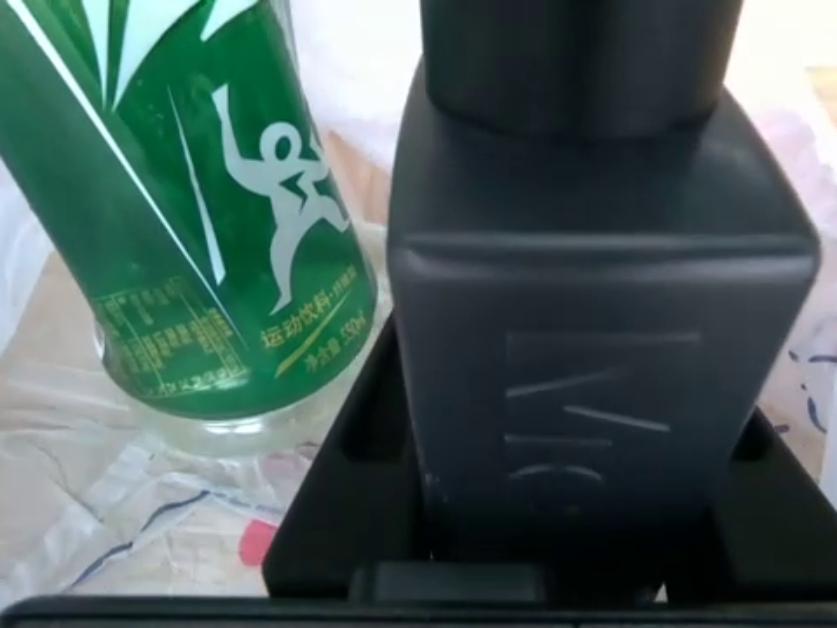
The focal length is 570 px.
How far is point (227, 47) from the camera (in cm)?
9.5
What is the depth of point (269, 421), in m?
0.15
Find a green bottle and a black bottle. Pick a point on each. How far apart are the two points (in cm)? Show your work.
Green bottle: at (133, 95), depth ≈ 8.9 cm
Black bottle: at (605, 250), depth ≈ 4.8 cm
Difference in the image plane ≈ 7.2 cm
Depth difference = 8.9 - 4.8 = 4.1 cm
Distance = √(difference in the image plane² + depth difference²) = √(7.2² + 4.1²) = 8.3 cm
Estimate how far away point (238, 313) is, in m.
0.12
